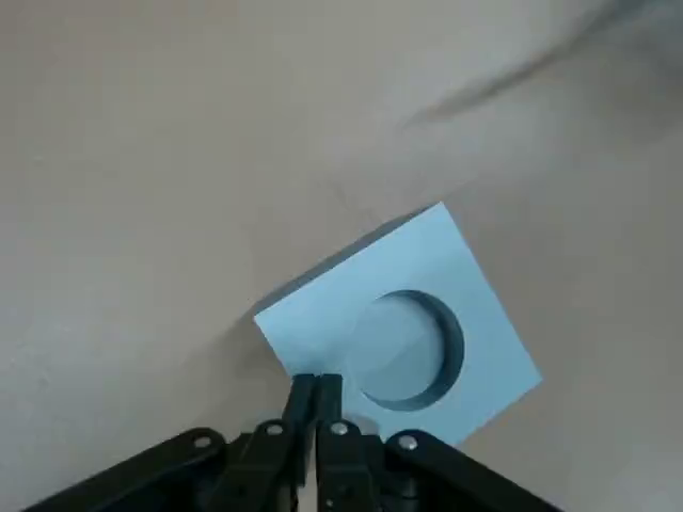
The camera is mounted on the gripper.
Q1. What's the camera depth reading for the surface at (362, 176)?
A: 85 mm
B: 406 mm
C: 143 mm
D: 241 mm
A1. D

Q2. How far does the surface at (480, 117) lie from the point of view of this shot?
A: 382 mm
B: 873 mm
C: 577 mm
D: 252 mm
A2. D

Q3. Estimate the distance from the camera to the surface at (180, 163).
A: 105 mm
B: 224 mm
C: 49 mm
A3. B

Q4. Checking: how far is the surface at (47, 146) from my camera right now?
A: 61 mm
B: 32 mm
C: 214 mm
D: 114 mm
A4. C

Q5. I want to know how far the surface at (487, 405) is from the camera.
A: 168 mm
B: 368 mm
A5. A

